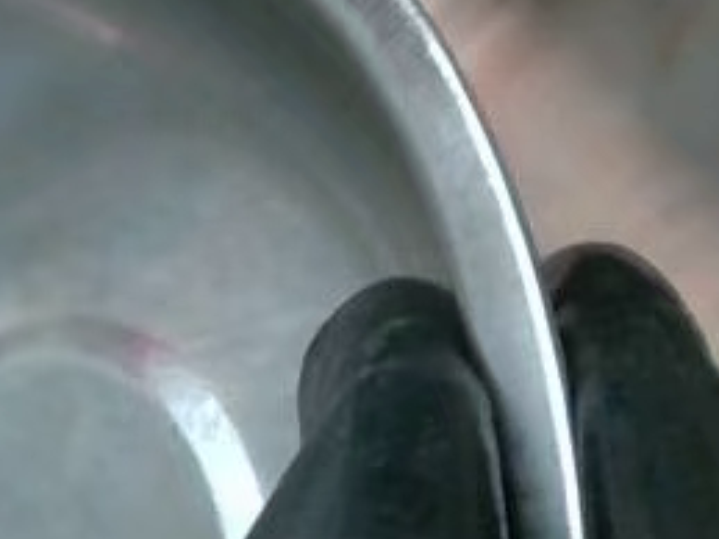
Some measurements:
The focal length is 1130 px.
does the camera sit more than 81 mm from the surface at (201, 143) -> yes
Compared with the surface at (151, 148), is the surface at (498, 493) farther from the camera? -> no
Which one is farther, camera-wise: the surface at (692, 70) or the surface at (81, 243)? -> Given the surface at (692, 70) and the surface at (81, 243), the farther one from the lens is the surface at (692, 70).
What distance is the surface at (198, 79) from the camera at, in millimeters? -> Measured from the camera, the surface at (198, 79) is 139 mm away.
